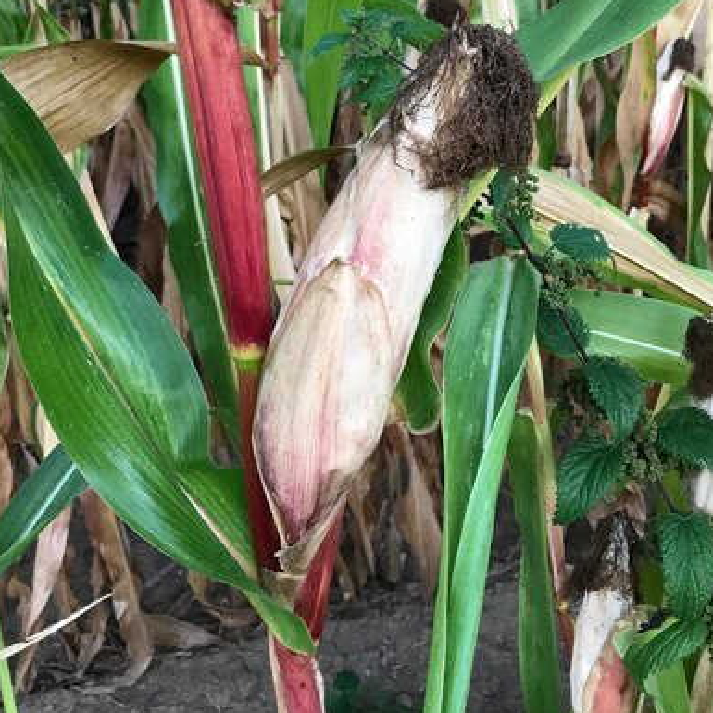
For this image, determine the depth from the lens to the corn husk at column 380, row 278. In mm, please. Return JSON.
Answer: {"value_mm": 758}
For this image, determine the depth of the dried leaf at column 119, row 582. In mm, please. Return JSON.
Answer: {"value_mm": 1468}
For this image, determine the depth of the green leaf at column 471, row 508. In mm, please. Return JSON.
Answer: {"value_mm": 757}
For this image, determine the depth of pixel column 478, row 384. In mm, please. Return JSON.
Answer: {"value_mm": 819}
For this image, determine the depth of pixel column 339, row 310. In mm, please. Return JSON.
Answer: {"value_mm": 755}
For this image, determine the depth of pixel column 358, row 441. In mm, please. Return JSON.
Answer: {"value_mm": 771}
